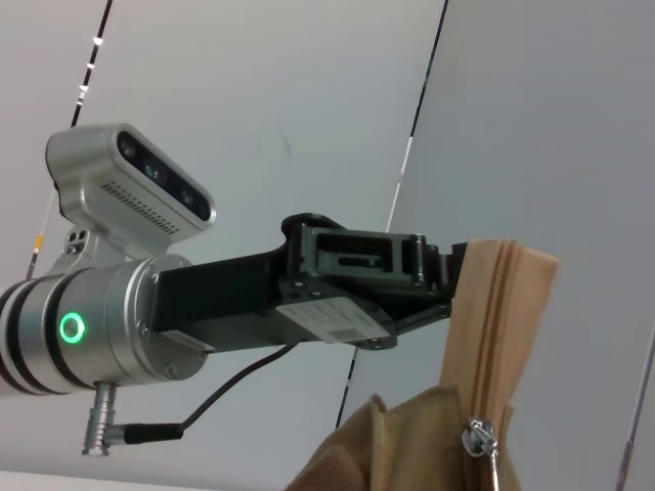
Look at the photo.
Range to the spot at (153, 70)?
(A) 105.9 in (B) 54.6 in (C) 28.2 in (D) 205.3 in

(C) 28.2 in

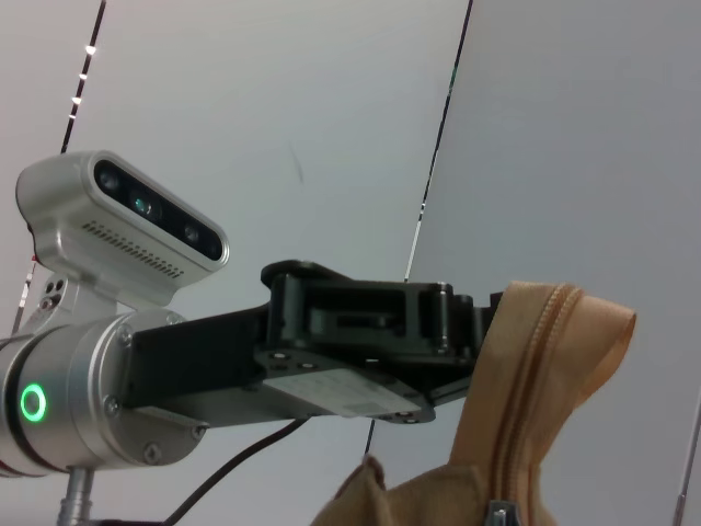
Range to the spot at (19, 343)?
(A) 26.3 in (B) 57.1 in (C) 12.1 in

(C) 12.1 in

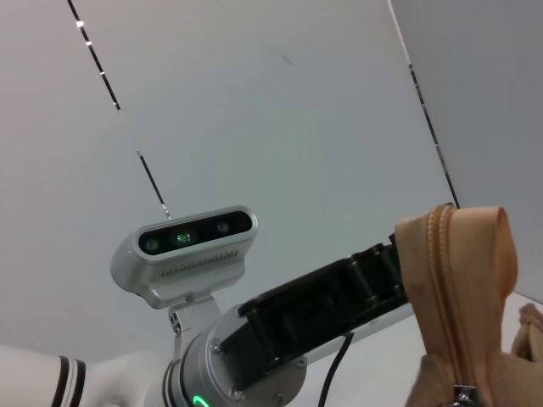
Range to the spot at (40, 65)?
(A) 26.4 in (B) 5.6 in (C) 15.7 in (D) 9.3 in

(A) 26.4 in

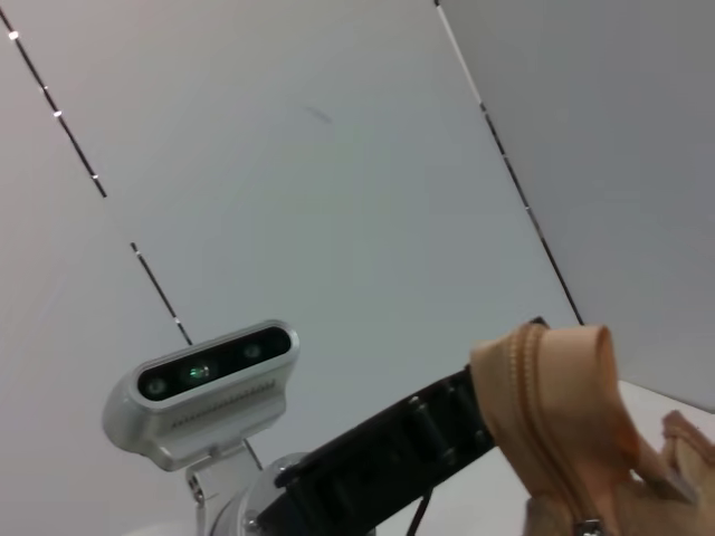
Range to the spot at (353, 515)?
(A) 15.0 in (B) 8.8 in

(B) 8.8 in

